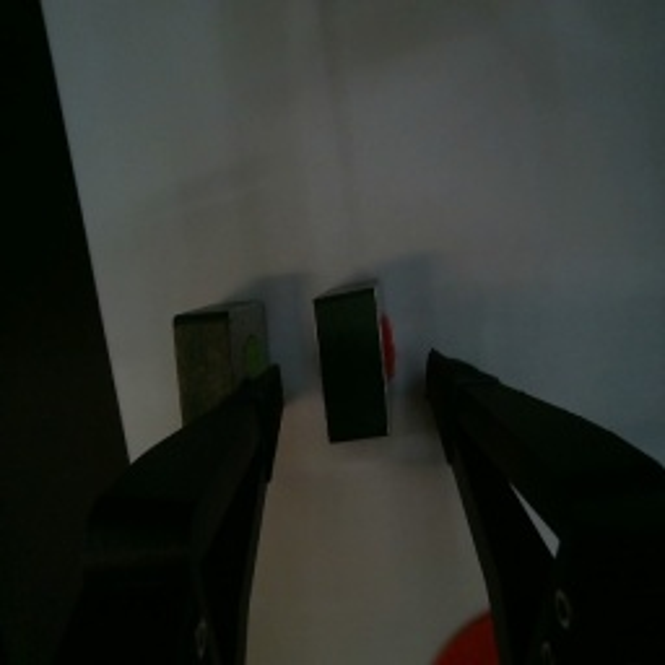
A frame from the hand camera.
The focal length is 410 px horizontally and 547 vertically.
(1) Depth comparison between the spot at pixel <572, 118> and the spot at pixel <48, 177>: which is farther? Answer in a sentence.
Solution: I'd go with the spot at pixel <48, 177>.
(2) What's nearer the camera in this picture, the spot at pixel <188, 409> or the spot at pixel <432, 484>? Answer in a sentence.
Solution: The closer one is the spot at pixel <188, 409>.
(3) If I drew a straight line from the spot at pixel <203, 544> to the spot at pixel <188, 409>, how long would it be (inches)? Tell me briefly.
Solution: ~2.8 in
(4) How far is the spot at pixel <302, 118> from me, looking through this camera (inches)? Answer in a sentence.
Solution: It's about 6.2 in away.
(5) Need to know the nearer one: the spot at pixel <14, 172> or the spot at pixel <203, 544>. Answer in a sentence.
Solution: The spot at pixel <203, 544> is nearer the lens.
